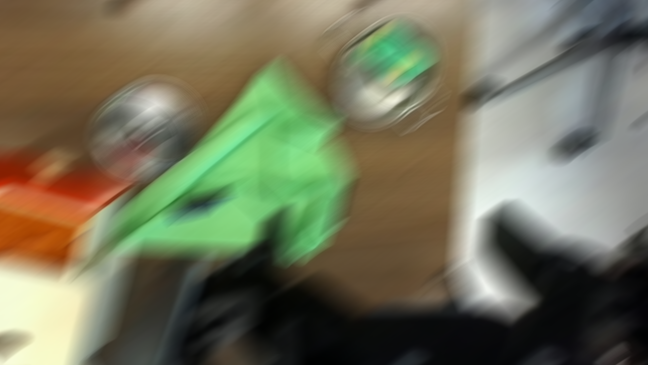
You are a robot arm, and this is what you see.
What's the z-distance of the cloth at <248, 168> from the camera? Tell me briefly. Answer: Looks like 0.401 m.
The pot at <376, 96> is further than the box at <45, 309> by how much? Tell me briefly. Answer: 0.097 m, approximately.
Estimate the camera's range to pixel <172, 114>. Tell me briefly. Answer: It's roughly 0.381 m from the lens.
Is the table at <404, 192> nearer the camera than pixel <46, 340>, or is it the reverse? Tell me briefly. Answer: The nearer one is pixel <46, 340>.
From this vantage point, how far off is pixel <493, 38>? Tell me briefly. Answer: Somewhere near 1.123 m.
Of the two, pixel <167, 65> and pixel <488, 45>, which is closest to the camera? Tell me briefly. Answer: Pixel <167, 65> is closest.
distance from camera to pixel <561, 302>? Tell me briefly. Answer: It's 0.088 m away.
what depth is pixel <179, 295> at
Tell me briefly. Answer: The depth is 0.097 m.
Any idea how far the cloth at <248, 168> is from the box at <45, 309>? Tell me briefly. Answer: 0.213 m
